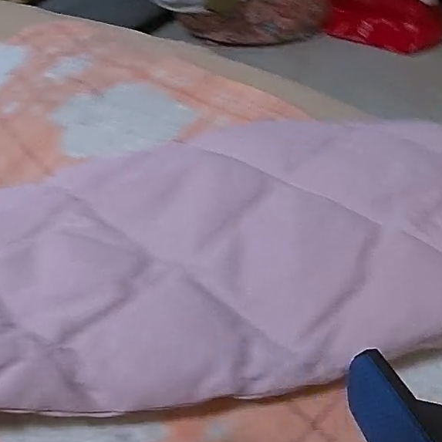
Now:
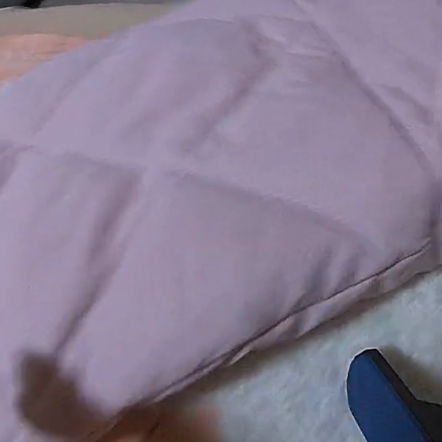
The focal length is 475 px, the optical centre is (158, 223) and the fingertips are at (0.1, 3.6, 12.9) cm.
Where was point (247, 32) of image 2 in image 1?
out of view
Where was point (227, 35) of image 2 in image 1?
[439, 164]
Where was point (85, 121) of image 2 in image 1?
[335, 180]
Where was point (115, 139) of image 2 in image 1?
[367, 201]
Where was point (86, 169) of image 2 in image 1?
[343, 214]
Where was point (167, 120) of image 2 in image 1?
[400, 200]
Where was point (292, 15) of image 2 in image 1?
out of view
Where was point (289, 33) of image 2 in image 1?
out of view
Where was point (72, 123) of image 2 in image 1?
[323, 178]
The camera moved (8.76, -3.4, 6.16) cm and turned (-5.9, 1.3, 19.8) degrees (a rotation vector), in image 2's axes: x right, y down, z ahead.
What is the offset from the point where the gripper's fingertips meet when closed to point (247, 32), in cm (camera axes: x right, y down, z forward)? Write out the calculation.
Match in image 1: out of view, so can't triangulate
Depth by eye: about 14.1 cm
Right of the camera: about 2.8 cm
Down from the camera: about -6.1 cm
Offset = (right, down, depth) - fingertips = (2.8, -6.1, 14.1) - (0.1, 3.6, 12.9) = (2.7, -9.7, 1.2) cm
Between the fingers? no
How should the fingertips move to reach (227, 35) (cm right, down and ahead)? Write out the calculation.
Match in image 1: (439, 164)
Lens distortion: too large to triangulate
Depth by eye: about 14.2 cm
Right of the camera: about 2.2 cm
Down from the camera: about -6.0 cm
Offset = (right, down, depth) - fingertips = (2.2, -6.0, 14.2) - (0.1, 3.6, 12.9) = (2.1, -9.6, 1.3) cm
Between the fingers? no
